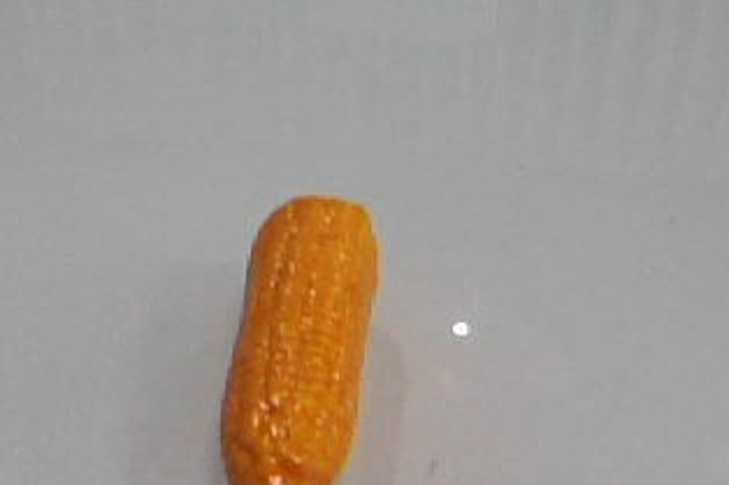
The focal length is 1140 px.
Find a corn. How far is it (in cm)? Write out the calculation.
Position in the image: (289, 418)
Edge pixels: (236, 348), (360, 367)
Span in the image = √((360 - 236)² + (367 - 348)²) = 125 px
Physical span ≈ 3.8 cm
Distance = focal length · physical span / span in the image = 1140 · 3.8 / 125 = 34.7 cm
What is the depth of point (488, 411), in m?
0.37
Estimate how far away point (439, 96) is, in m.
0.58
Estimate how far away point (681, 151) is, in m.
0.53
